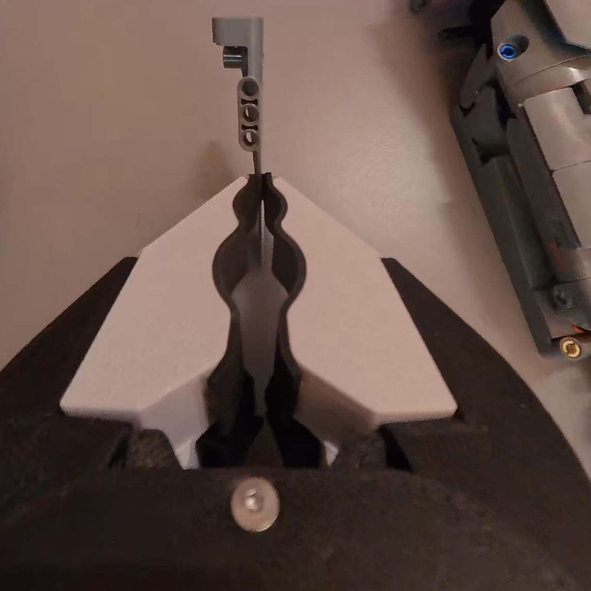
Query: Looking at this photo, what's the depth of the surface at [270, 178]?
Result: About 4.8 inches
Query: what's the real distance the surface at [292, 582] to the surface at [458, 250]
Result: About 5.5 inches
Query: Could you check if the surface at [292, 582] is closer to the camera than 4 inches? True or false?
Result: True
Query: Of the surface at [360, 442] and the surface at [343, 18], which one is farther from the camera?
Result: The surface at [343, 18]
Query: please estimate depth for the surface at [458, 250]
Result: About 6.5 inches
Query: Give me the range from the camera to the surface at [168, 40].
Result: About 6.9 inches
